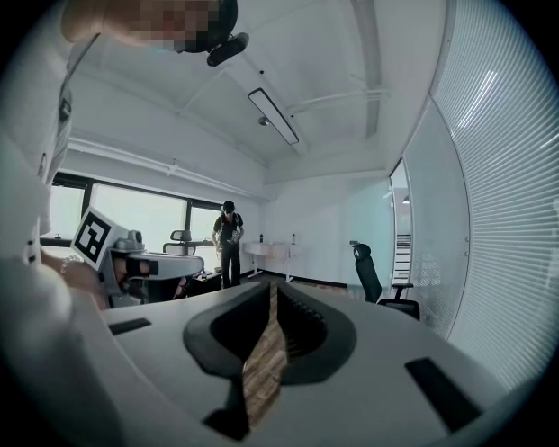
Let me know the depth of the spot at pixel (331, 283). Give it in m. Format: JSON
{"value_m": 2.82}
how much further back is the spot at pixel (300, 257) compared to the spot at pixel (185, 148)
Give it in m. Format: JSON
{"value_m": 1.37}
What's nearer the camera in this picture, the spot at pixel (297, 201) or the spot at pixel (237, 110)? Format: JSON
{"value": "spot at pixel (237, 110)"}
